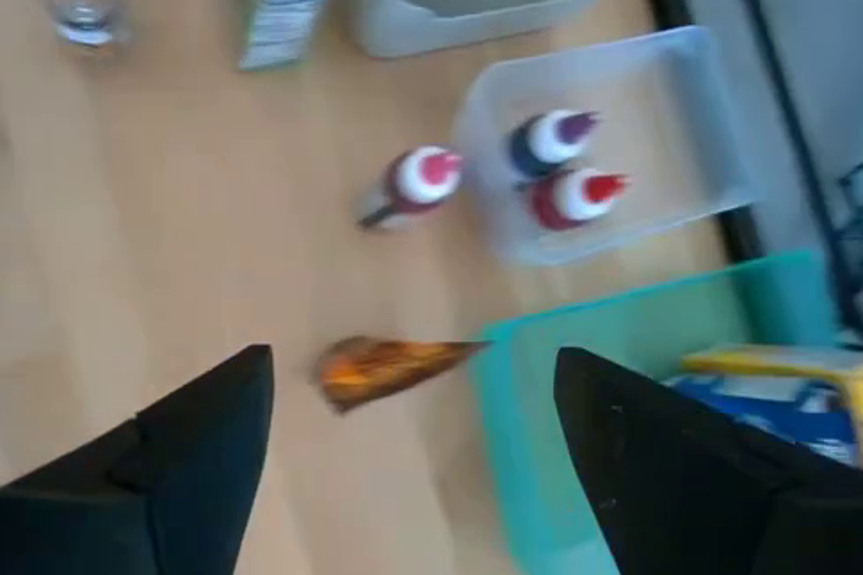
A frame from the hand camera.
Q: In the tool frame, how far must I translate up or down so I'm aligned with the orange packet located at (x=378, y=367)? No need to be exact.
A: Down by 4 inches.
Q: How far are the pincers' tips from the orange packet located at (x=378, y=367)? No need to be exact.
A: About 7 inches.
